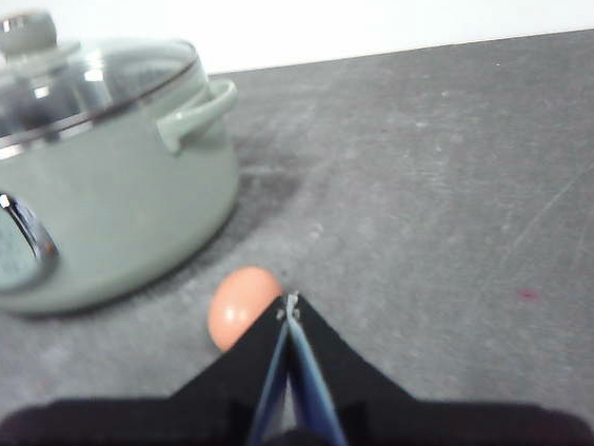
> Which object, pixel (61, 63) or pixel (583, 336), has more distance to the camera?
pixel (61, 63)
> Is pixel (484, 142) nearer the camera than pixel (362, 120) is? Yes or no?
yes
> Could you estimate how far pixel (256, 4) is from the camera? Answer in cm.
76.4 centimetres
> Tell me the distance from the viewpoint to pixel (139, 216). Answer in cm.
31.9 centimetres
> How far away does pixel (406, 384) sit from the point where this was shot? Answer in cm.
25.2 centimetres
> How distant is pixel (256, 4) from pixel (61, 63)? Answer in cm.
49.2 centimetres
